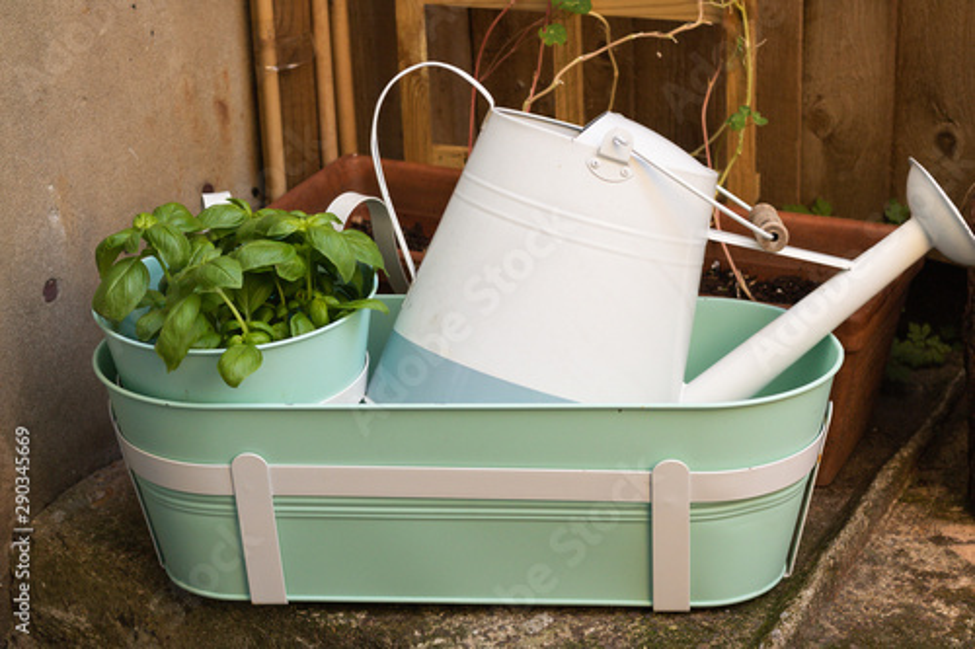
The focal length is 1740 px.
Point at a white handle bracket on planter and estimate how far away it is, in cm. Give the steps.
Pixel: (474, 484)
Edges: (135, 490), (808, 501)
Size in the image = √((808 − 135)² + (501 − 490)²) = 673 px
Physical size ≈ 36.1 cm
Depth = focal length × physical size ÷ size in the image = 1740 × 36.1 ÷ 673 = 93.3 cm
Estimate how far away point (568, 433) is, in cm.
91.2
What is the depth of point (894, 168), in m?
1.311
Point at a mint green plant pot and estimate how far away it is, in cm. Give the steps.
Pixel: (272, 381)
Edges: (114, 363), (365, 367)
Size in the image = √((365 − 114)² + (367 − 363)²) = 251 px
Physical size ≈ 13.5 cm
Depth = focal length × physical size ÷ size in the image = 1740 × 13.5 ÷ 251 = 93.6 cm
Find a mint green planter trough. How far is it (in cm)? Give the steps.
Pixel: (486, 490)
Edges: (147, 501), (814, 478)
Size in the image = √((814 − 147)² + (501 − 478)²) = 667 px
Physical size ≈ 35.9 cm
Depth = focal length × physical size ÷ size in the image = 1740 × 35.9 ÷ 667 = 93.7 cm
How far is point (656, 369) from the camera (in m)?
0.956
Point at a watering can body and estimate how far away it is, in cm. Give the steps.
Pixel: (556, 273)
Edges: (385, 402), (689, 156)
Size in the image = √((689 − 385)² + (402 − 156)²) = 391 px
Physical size ≈ 21.2 cm
Depth = focal length × physical size ÷ size in the image = 1740 × 21.2 ÷ 391 = 94.3 cm
